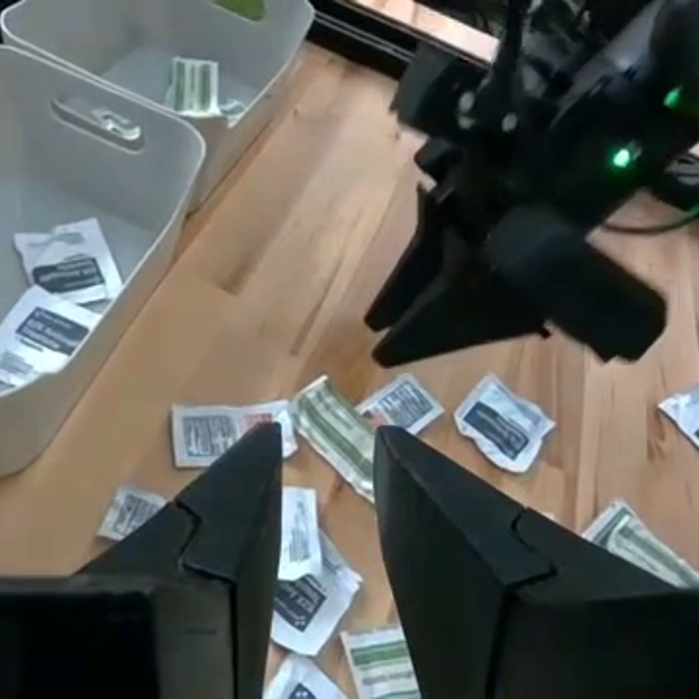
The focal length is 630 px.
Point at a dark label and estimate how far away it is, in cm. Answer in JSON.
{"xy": [499, 430], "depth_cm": 36.3}
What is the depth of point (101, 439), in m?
0.300
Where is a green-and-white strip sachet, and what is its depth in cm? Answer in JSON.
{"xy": [332, 426], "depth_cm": 33.8}
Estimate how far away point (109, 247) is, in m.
0.368
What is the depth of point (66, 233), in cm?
36.0
